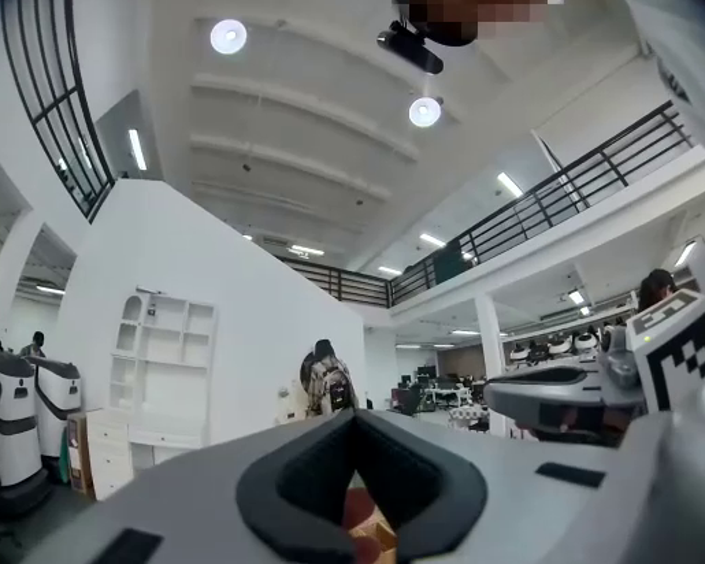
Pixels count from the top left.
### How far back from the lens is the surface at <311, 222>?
Somewhere near 640.9 centimetres.

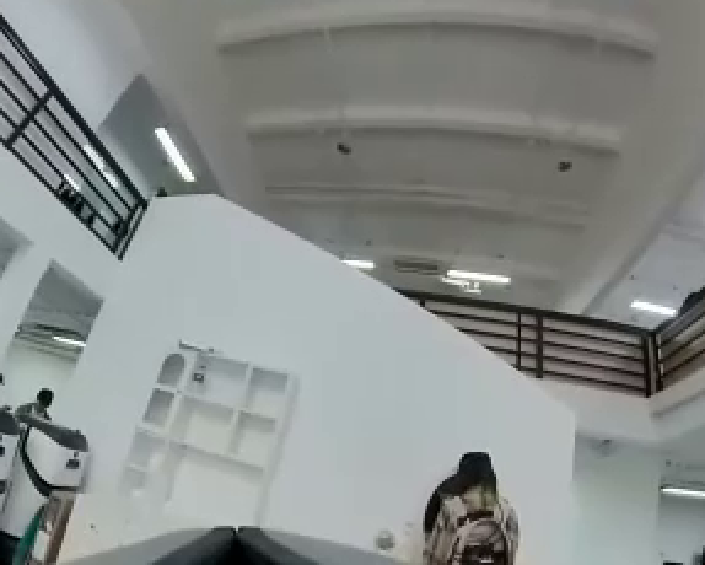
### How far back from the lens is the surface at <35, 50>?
Somewhere near 230.9 centimetres.

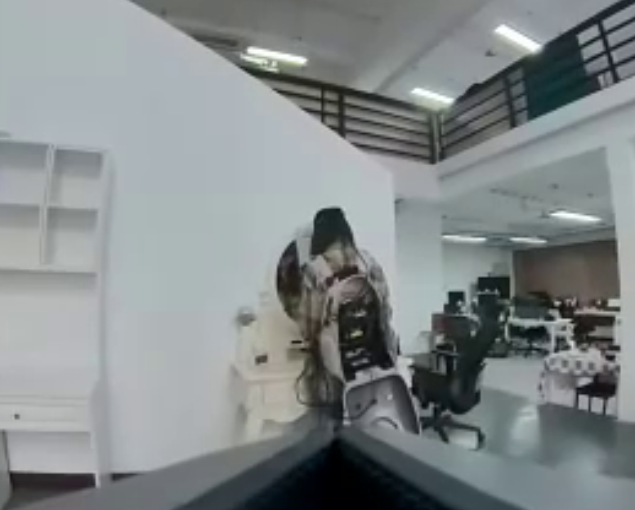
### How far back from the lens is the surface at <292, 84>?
Somewhere near 397.8 centimetres.

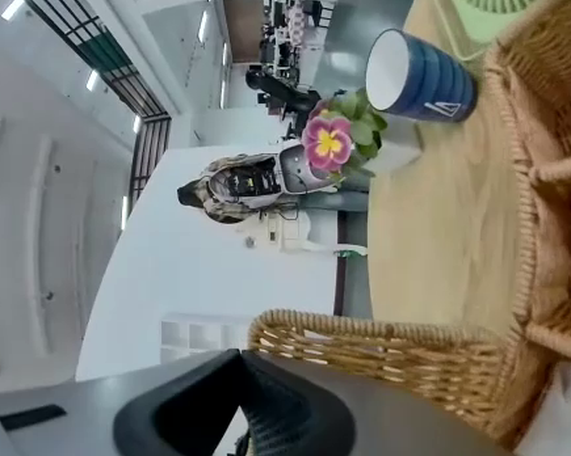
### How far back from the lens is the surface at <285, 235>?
Somewhere near 158.8 centimetres.

